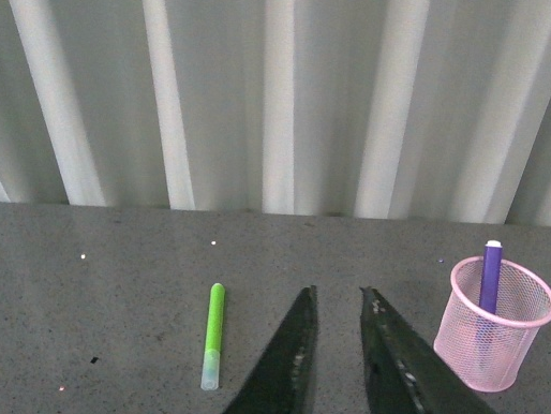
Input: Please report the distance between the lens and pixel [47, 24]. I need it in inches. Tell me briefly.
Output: 20.6 in or so.
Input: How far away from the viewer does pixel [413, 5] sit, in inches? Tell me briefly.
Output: 19.5 in, roughly.
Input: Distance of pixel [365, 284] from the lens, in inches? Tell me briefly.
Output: 20.6 in.
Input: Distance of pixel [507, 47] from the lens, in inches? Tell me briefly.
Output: Roughly 20.8 in.
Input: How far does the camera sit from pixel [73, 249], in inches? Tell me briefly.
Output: It's roughly 22.7 in from the lens.
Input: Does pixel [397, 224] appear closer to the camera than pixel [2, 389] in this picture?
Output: no
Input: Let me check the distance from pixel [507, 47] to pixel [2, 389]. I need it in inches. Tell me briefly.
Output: 26.3 in or so.
